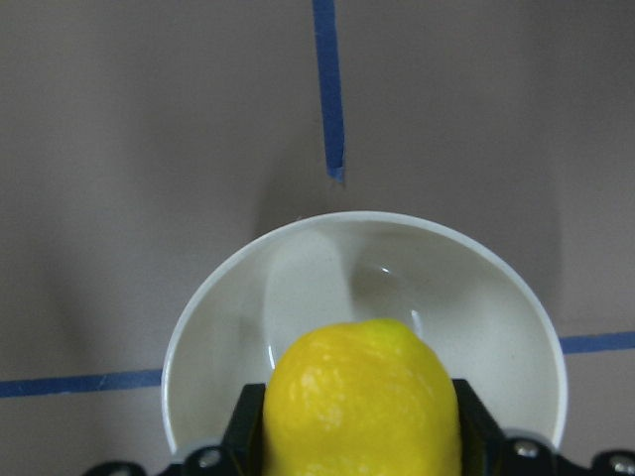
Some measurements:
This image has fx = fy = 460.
A string stretched from the surface at [335, 140] to the surface at [243, 340] would measure 4.2 inches.
The camera is separated from the surface at [583, 437] by 9.9 inches.
A string stretched from the surface at [34, 304] to the surface at [583, 437] would measure 12.0 inches.
